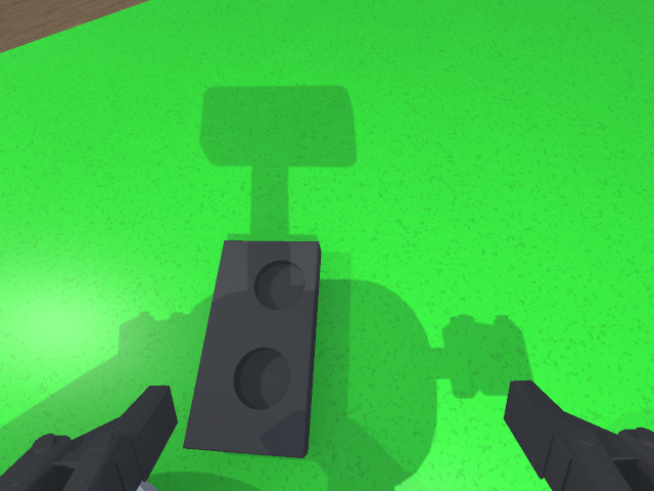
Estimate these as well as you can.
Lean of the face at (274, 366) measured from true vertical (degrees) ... 90°
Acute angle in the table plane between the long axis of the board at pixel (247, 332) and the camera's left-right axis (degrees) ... 87°
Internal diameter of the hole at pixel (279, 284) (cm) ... 2.4 cm
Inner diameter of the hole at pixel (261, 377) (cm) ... 2.4 cm
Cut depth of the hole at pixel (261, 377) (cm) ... 0.8 cm
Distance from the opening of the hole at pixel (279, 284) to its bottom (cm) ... 0.6 cm
